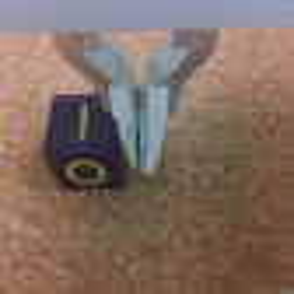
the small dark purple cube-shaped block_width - 31 millimetres
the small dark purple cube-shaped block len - 45 millimetres
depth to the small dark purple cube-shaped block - 160 millimetres
